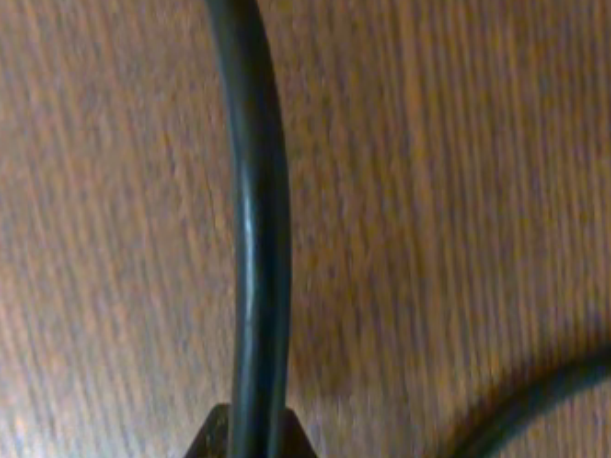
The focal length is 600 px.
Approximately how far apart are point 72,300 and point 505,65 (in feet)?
0.28

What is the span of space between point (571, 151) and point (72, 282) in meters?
0.09

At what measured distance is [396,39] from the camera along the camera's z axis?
0.328 ft

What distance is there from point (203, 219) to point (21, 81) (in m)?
0.04

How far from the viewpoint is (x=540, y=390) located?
0.11 metres

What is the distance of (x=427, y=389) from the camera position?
0.360ft

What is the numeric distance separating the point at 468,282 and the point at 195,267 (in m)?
0.05

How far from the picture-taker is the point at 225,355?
108 millimetres

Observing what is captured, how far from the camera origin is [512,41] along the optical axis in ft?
0.33

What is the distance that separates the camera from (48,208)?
0.339ft

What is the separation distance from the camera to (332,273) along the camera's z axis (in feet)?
0.35

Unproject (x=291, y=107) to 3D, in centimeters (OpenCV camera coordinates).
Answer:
(-0.2, -2.1, 10.1)

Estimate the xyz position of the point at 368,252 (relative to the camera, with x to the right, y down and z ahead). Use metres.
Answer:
(0.011, 0.004, 0.106)

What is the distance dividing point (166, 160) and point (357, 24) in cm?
3.9

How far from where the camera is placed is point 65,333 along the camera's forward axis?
0.11 m

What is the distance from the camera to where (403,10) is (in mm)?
99

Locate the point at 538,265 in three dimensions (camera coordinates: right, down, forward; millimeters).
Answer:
(40, 6, 107)
